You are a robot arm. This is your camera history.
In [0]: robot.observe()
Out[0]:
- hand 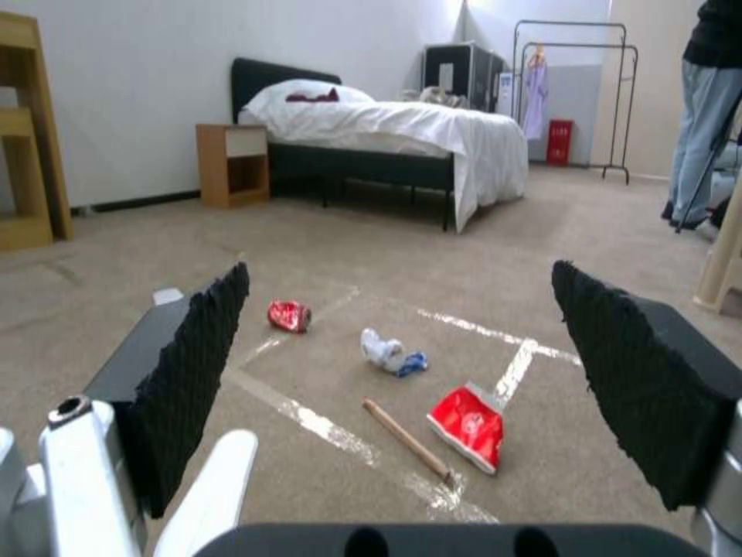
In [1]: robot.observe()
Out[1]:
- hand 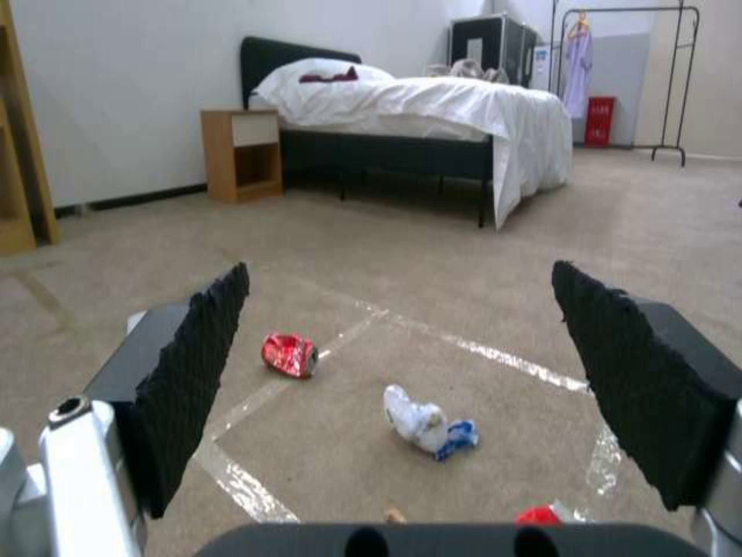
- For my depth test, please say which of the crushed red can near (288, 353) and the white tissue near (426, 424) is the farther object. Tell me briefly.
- The crushed red can.
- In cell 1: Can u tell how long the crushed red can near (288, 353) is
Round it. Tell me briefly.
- 14 cm.
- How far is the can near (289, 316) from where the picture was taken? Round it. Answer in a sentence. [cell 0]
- I'd estimate 118 cm.
